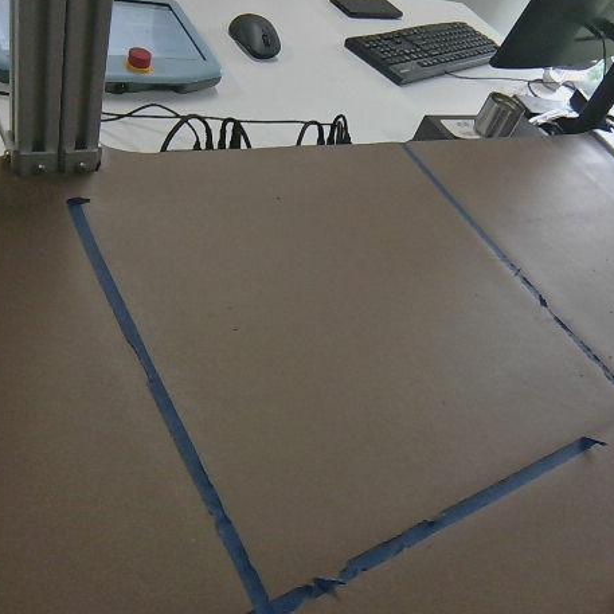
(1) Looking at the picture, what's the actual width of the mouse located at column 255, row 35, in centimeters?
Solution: About 9.0 cm.
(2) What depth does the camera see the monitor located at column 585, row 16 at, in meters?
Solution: Around 0.990 m.
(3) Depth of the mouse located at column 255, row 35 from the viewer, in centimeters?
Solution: That's 100.4 cm.
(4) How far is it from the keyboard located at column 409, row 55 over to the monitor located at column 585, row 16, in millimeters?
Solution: Looks like 320 mm.
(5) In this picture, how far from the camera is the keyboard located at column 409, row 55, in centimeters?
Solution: Somewhere near 118.4 cm.
